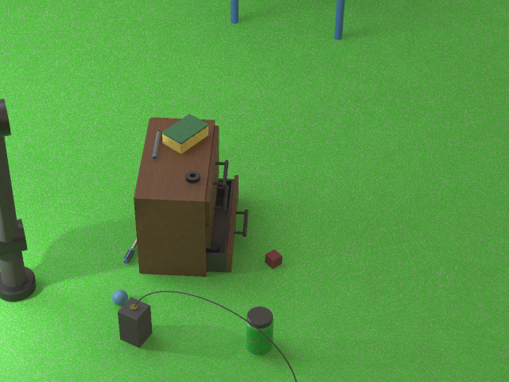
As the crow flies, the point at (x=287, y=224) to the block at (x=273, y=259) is 0.18 metres.
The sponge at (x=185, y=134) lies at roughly 3.10 metres from the camera.
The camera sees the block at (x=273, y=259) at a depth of 3.14 metres.
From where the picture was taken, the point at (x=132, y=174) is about 3.46 metres away.
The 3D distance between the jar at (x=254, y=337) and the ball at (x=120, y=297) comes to 0.39 metres.
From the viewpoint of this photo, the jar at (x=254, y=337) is 2.88 metres away.
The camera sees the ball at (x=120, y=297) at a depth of 3.02 metres.
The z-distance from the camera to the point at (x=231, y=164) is 3.50 metres.
